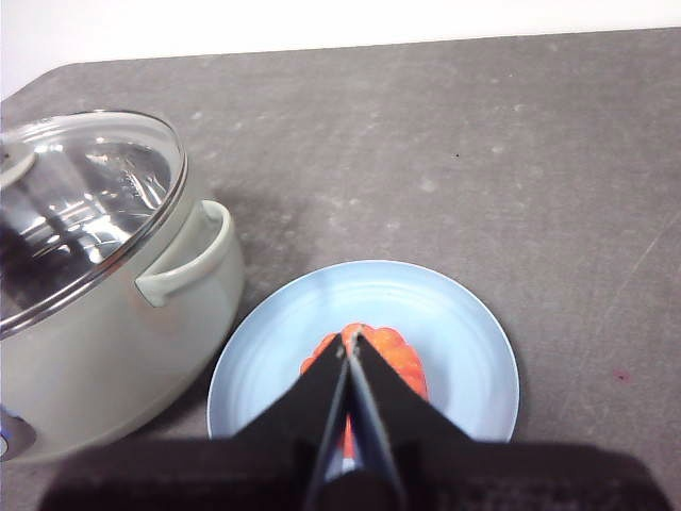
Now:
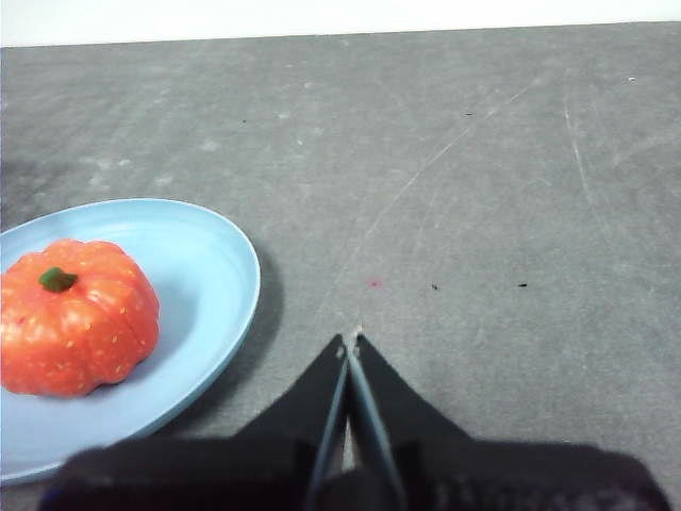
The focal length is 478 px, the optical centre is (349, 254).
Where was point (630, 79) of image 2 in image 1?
out of view
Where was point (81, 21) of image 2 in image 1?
[287, 29]
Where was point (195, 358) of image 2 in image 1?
hidden
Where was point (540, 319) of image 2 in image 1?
out of view
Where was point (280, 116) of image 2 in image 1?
[494, 150]
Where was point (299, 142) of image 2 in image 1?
[518, 185]
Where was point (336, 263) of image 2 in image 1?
[578, 345]
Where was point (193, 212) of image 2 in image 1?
[437, 278]
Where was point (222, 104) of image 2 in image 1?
[433, 133]
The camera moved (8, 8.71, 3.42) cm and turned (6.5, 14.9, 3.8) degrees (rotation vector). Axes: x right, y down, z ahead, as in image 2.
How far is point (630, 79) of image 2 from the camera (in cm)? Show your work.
Same point in image 1: out of view, so can't triangulate
Estimated depth ≈ 52.0 cm
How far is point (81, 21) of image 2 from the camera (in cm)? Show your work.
Same point in image 1: (287, 29)
Lens distortion: small
Corrected for the turn = (287, 29) rotated by (-6.5, -14.9, -3.8) degrees = (145, 87)
Shift in y = 87 − 21 = 66 px
Pixels from centre = 87 − 254 = -167 px
Depth = (focal length × move down − pixels from centre × move ahead) / shift = (478 × 8.71 − (-167) × 3.42) / 66 = (4163.38 − (-571.14)) / 66 = 4734.52 / 66 = 71.7 cm
